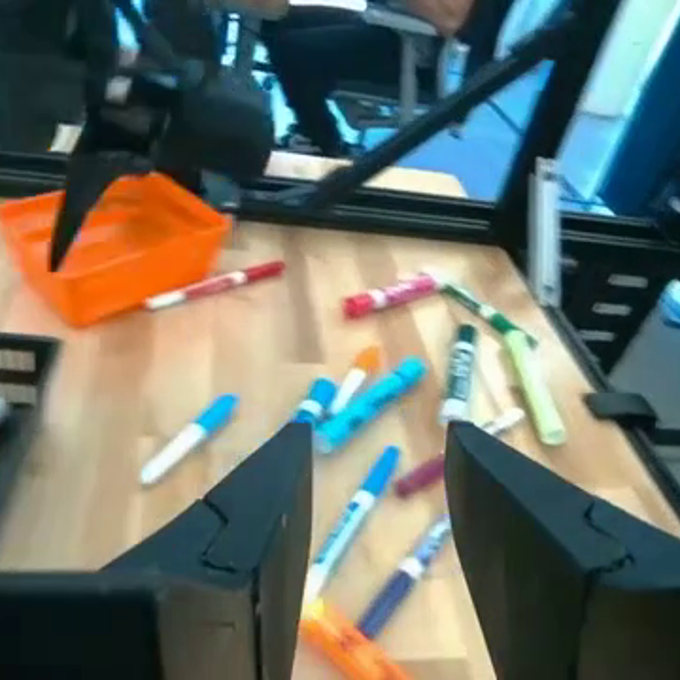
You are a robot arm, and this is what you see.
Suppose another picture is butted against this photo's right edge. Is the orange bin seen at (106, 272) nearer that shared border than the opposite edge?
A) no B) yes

A) no

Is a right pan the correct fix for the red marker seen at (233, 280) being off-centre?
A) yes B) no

B) no

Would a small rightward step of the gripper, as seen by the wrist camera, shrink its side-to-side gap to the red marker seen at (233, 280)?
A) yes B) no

B) no

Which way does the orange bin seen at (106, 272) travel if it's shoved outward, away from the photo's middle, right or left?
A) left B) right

A) left

